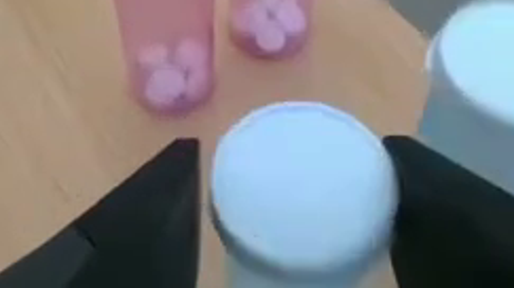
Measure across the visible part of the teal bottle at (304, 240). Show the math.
Real size ≈ 2.2 cm
Edge pixels: (223, 240), (390, 240)
Apparent size = 390 − 223 = 167 px
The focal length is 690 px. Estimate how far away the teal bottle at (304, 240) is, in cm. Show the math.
Distance = focal length × real size ÷ apparent size = 690 × 2.2 ÷ 167 = 9.1 cm
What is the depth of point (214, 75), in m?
0.18
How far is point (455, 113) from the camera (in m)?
0.11
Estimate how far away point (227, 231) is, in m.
0.09
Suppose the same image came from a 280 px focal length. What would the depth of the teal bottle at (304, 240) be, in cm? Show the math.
Distance = focal length × real size ÷ apparent size = 280 × 2.2 ÷ 167 = 3.7 cm
